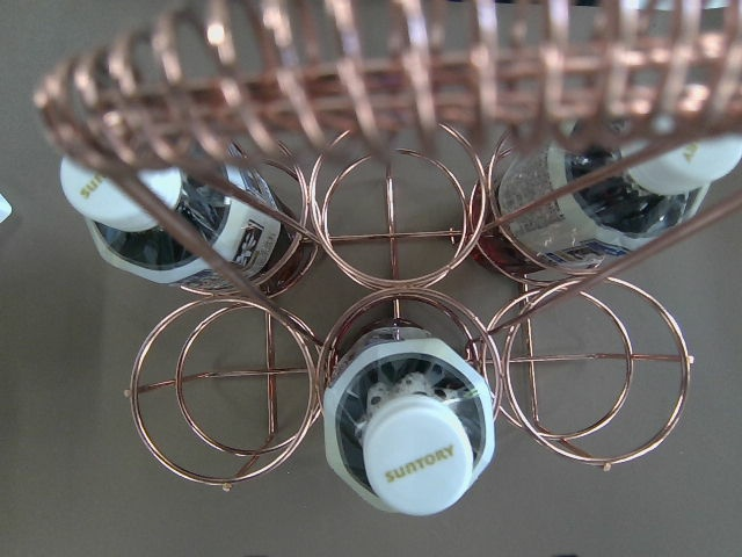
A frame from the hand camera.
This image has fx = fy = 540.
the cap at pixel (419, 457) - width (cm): 3.0
